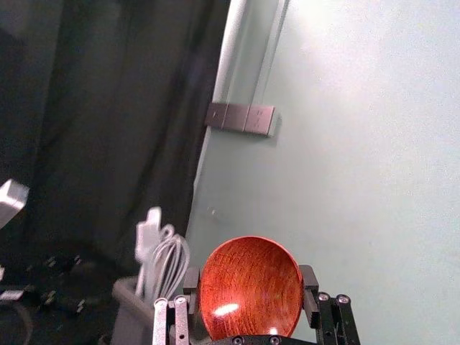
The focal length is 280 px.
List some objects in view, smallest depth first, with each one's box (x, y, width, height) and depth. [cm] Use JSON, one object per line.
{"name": "gray bin", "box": [110, 267, 97, 78], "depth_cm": 34.5}
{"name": "white coiled cable", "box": [136, 224, 54, 81], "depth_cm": 36.4}
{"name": "black curtain", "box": [0, 0, 63, 247], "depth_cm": 68.1}
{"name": "black curtain", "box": [24, 0, 205, 268], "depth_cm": 87.0}
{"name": "wall socket panel", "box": [205, 103, 71, 34], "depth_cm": 89.9}

